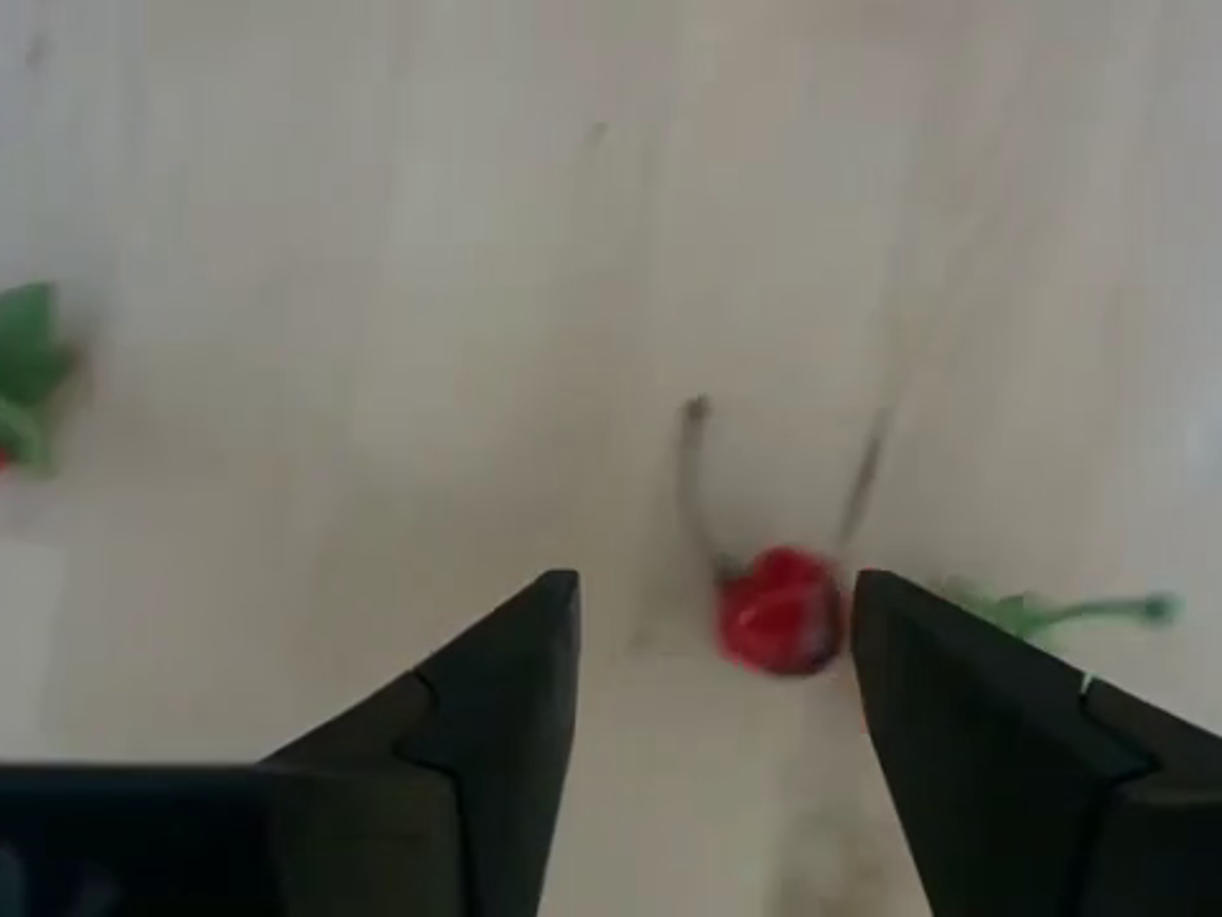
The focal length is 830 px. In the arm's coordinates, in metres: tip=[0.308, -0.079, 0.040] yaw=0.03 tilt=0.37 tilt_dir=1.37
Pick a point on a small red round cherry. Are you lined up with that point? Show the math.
Small red round cherry: pixel (782, 612)
Where the gripper would land: (651, 566)
Error right in the picture ~ 0.023 m
Error up in the picture ~ -0.008 m
Picture right, in the arm's axes = (cos(yaw), sin(yaw)) = (cos(0.03), sin(0.03)) = (1.000, 0.030)
Picture up, in the arm's axes = (-sin(yaw), cos(yaw)) = (-0.030, 1.000)
Move = error right * picture right + error up * picture up = 0.023 * (1.000, 0.030) + (-0.008) * (-0.030, 1.000) = (0.023, -0.007) m
Target = tip + move = (0.308, -0.079) + (0.023, -0.007) = (0.331, -0.086) m
Length of the move = sqrt(0.023**2 + (-0.007)**2) = 0.024 m
Lined up (within 0.02 m)? 0.024 >= 0.02, so no
